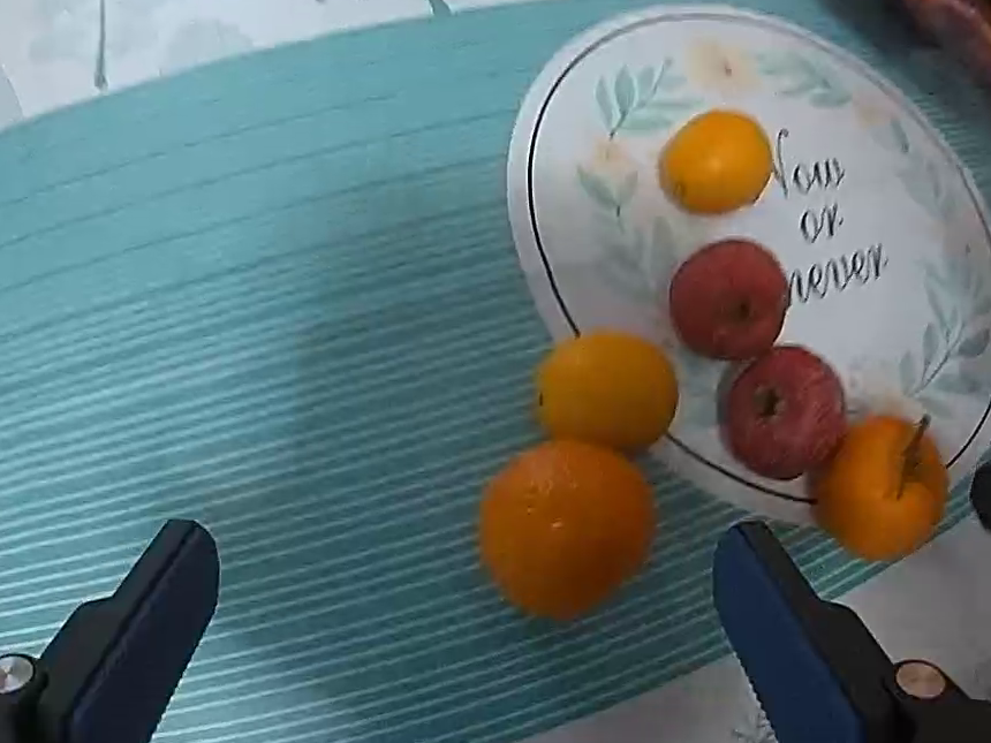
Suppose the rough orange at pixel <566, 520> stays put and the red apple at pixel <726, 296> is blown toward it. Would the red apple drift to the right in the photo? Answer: No
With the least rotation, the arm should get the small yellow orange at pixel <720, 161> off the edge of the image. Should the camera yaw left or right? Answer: Left
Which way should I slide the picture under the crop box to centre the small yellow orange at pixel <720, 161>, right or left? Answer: Left
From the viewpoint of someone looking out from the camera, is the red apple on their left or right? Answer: Right
